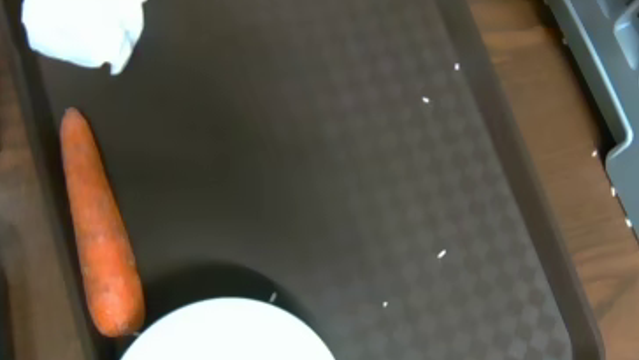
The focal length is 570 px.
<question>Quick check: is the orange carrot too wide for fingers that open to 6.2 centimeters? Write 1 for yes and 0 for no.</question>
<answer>0</answer>
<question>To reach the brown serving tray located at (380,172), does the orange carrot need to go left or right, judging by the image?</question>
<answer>right</answer>
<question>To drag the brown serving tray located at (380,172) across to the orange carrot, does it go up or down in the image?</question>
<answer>down</answer>
